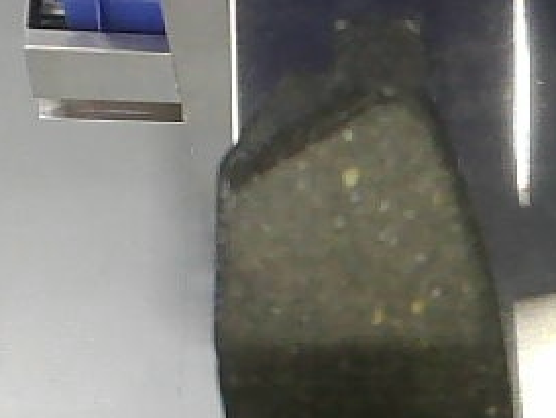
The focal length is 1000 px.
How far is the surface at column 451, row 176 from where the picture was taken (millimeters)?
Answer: 118
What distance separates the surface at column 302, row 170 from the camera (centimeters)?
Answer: 11.8
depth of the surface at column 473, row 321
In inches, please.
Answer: 4.6
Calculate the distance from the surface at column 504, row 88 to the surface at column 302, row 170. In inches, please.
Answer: 8.7
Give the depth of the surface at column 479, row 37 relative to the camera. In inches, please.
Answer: 13.2
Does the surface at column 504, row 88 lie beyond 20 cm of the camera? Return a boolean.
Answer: true
